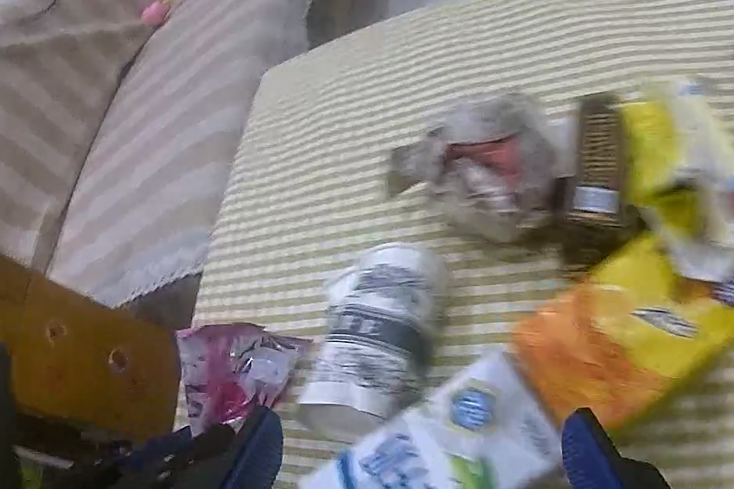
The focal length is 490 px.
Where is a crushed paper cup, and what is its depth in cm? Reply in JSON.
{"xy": [373, 331], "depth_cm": 21.2}
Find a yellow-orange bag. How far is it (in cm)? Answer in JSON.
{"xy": [665, 306], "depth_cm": 16.9}
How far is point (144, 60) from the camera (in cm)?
95.0
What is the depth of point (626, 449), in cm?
18.5
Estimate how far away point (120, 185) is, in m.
0.67
